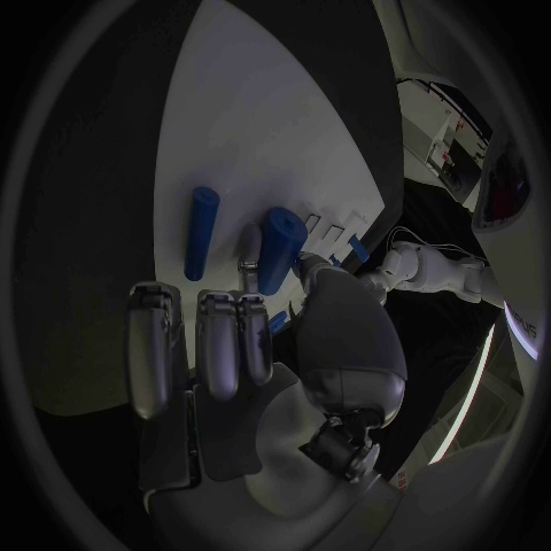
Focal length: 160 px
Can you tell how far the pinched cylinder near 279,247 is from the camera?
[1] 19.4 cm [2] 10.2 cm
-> [2] 10.2 cm
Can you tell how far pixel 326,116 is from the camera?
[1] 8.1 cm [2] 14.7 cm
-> [1] 8.1 cm
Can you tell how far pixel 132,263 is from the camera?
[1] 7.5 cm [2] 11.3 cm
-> [1] 7.5 cm
